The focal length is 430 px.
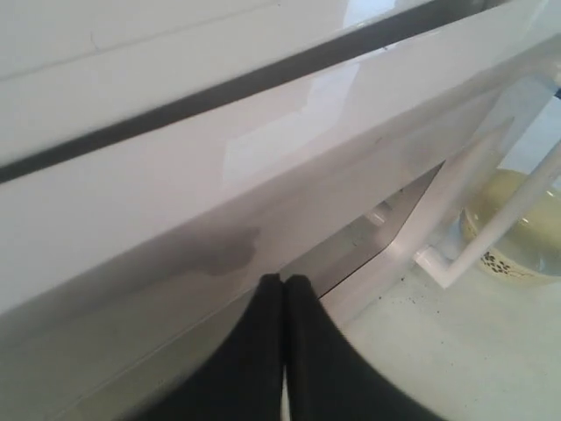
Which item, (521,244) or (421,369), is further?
(521,244)

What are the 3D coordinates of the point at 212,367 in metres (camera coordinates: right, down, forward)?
(-0.011, 0.030, 0.074)

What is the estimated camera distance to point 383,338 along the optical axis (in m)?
0.356

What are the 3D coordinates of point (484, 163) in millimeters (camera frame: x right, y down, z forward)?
(122, -16, 257)

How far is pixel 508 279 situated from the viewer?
0.395 m

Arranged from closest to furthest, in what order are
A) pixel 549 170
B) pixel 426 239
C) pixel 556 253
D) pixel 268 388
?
pixel 268 388 → pixel 549 170 → pixel 426 239 → pixel 556 253

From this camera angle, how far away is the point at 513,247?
0.436 meters

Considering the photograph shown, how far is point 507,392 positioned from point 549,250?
162 mm

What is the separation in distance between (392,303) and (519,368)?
0.109 meters

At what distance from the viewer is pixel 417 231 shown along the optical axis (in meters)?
0.295

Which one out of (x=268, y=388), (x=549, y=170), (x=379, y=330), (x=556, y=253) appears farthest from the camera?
(x=556, y=253)

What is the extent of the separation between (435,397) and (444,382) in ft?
0.052

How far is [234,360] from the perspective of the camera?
0.250 feet

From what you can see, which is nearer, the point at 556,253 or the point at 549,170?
the point at 549,170

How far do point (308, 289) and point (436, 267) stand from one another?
0.265 meters

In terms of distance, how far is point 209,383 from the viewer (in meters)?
0.068

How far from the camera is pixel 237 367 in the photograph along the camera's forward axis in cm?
7.4

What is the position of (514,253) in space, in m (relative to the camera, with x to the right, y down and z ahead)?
(0.234, 0.062, 0.433)

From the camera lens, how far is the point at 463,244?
42.2 centimetres

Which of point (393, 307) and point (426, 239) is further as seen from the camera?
point (393, 307)

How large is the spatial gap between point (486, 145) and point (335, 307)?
0.439ft

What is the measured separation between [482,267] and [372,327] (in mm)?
132

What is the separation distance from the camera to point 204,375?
7.2 centimetres
